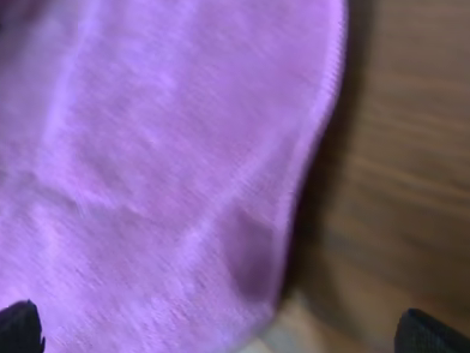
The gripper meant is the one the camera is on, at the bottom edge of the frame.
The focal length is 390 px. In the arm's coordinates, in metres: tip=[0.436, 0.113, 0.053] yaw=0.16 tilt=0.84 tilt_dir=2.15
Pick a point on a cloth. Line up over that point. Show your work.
Cloth: at (124, 186)
Going straight down, the gripper lands at: (282, 333)
Offset right in the image ~ -0.080 m
Offset up in the image ~ 0.070 m
Image right, in the arm's axes = (cos(yaw), sin(yaw)) = (cos(0.16), sin(0.16)) = (0.987, 0.159)
Image up, in the arm's axes = (-sin(yaw), cos(yaw)) = (-0.159, 0.987)
Move = offset right * image right + offset up * image up = -0.080 * (0.987, 0.159) + 0.070 * (-0.159, 0.987) = (-0.090, 0.056) m
Target = tip + move = (0.436, 0.113) + (-0.090, 0.056) = (0.346, 0.169) m
Length of the move = sqrt((-0.090)**2 + 0.056**2) = 0.106 m
Already lined up (within 0.02 m)? 0.106 >= 0.02, so no
